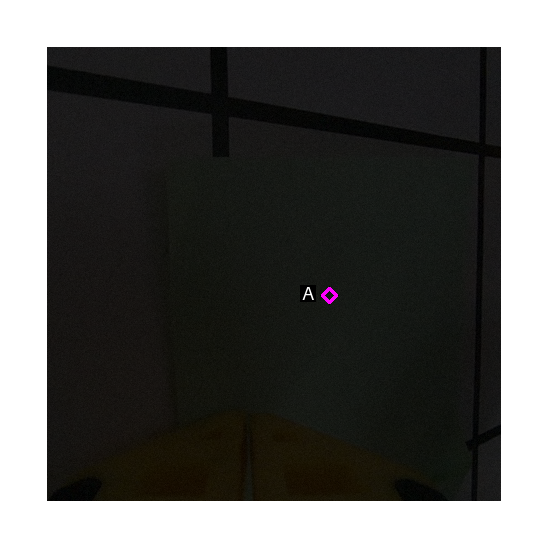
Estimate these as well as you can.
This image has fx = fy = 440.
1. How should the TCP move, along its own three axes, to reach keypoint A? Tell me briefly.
About 2.1 cm to the right, 2.0 cm up and 2.5 cm forward.
